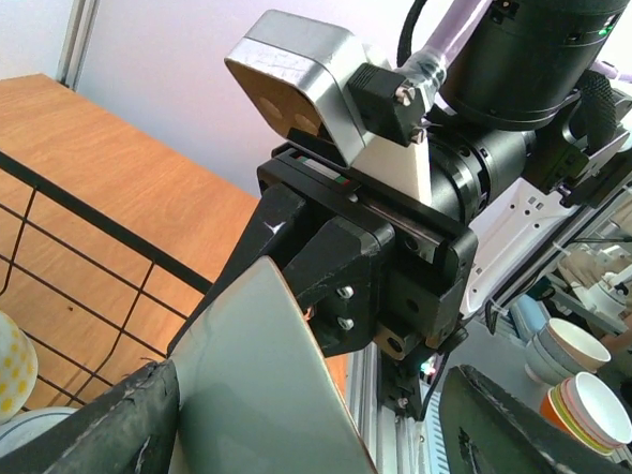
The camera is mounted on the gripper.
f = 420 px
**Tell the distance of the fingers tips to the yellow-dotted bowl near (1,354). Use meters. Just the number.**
0.307

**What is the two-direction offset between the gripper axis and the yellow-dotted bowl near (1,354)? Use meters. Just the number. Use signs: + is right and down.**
-0.225, 0.135

